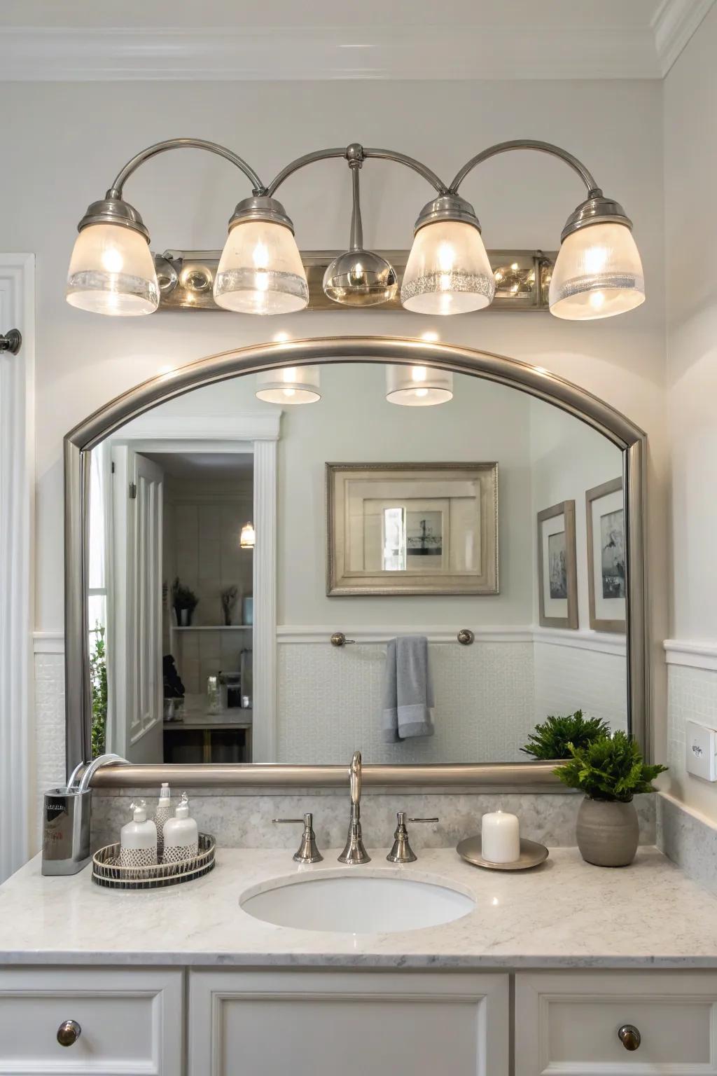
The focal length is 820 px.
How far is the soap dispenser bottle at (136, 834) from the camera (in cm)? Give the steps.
Opposite edges: (139, 800), (138, 867)
True size ≈ 12.3 cm
Size in pixels = √((139 − 138)² + (867 − 800)²) = 67 px
Depth = focal length × true size / size in pixels = 820 × 12.3 / 67 = 150.5 cm
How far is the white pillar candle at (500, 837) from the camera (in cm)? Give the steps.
Opposite edges: (500, 809), (500, 864)
True size ≈ 10.6 cm
Size in pixels = 864 − 809 = 55 px
Depth = focal length × true size / size in pixels = 820 × 10.6 / 55 = 158.0 cm
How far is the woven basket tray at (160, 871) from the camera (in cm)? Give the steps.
Opposite edges: (91, 871), (216, 856)
True size ≈ 23.0 cm
Size in pixels = √((216 − 91)² + (871 − 856)²) = 126 px
Depth = focal length × true size / size in pixels = 820 × 23.0 / 126 = 149.7 cm
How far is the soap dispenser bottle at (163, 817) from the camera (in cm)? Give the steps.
Opposite edges: (167, 783), (160, 860)
True size ≈ 15.3 cm
Size in pixels = √((167 − 160)² + (860 − 783)²) = 77 px
Depth = focal length × true size / size in pixels = 820 × 15.3 / 77 = 162.9 cm
